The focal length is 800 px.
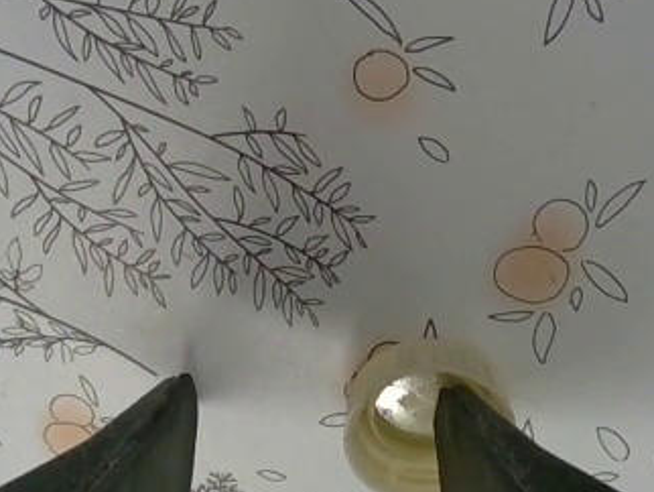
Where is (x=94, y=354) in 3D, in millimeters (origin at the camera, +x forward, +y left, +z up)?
(149, 44, -21)

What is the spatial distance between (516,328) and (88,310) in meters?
0.078

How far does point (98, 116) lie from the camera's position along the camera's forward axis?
0.427ft

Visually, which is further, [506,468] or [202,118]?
[202,118]

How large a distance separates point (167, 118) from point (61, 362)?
5.3 cm

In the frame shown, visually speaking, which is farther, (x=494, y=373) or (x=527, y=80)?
(x=494, y=373)

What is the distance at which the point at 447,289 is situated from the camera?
14.0 cm

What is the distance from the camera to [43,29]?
125mm

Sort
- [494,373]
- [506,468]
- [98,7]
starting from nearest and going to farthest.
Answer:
1. [506,468]
2. [98,7]
3. [494,373]

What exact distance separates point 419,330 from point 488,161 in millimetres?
33

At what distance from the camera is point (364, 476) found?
15.8 cm

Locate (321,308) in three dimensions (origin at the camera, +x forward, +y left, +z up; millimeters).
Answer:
(143, 1, -11)

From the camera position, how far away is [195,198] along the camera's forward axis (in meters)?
0.135

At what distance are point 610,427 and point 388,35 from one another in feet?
0.278

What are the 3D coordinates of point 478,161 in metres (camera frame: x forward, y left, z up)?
(0.130, -0.024, 0.013)

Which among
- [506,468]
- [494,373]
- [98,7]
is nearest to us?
[506,468]

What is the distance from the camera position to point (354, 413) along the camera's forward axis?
0.498ft

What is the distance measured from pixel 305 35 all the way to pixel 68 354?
2.92 inches

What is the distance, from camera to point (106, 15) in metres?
0.123

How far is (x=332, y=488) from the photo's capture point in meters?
0.160

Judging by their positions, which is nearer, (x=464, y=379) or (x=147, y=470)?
(x=147, y=470)

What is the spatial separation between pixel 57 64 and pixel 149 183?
2.3 cm

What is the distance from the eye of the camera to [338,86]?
0.414ft
